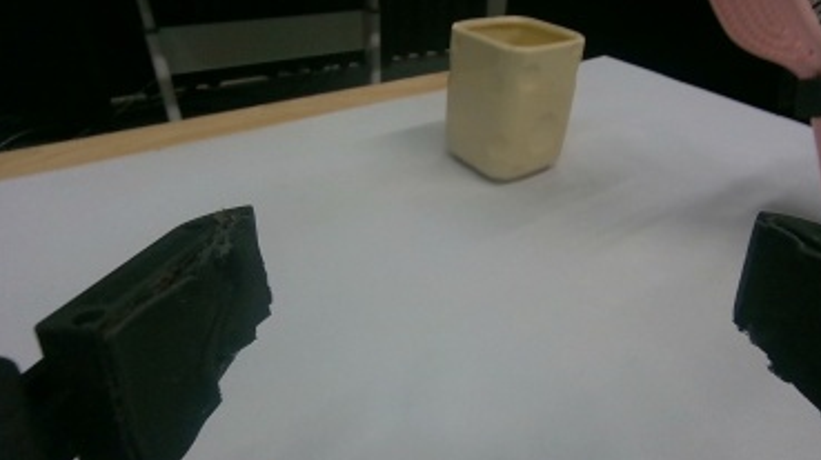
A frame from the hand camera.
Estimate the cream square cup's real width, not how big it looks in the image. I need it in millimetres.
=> ~99 mm.
